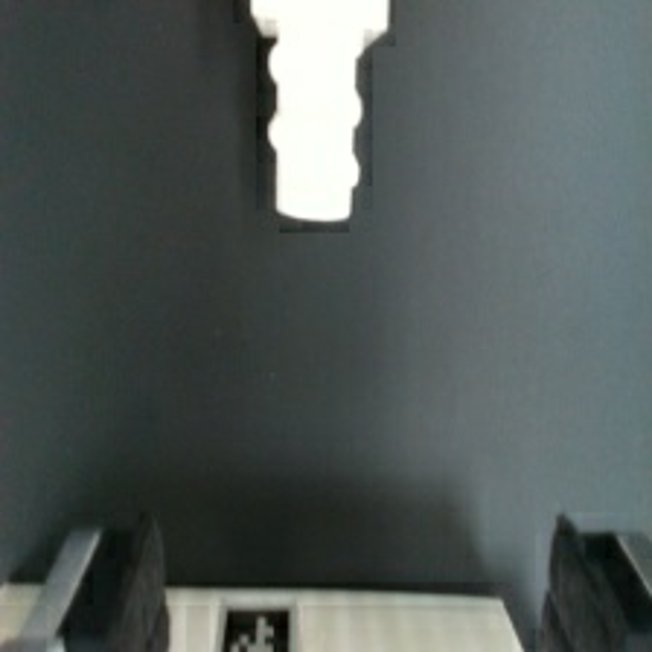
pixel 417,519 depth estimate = 15.4 cm
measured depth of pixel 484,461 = 15.3 cm
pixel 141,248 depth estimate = 13.6 cm
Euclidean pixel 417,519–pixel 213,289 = 7.9 cm
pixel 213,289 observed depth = 13.9 cm
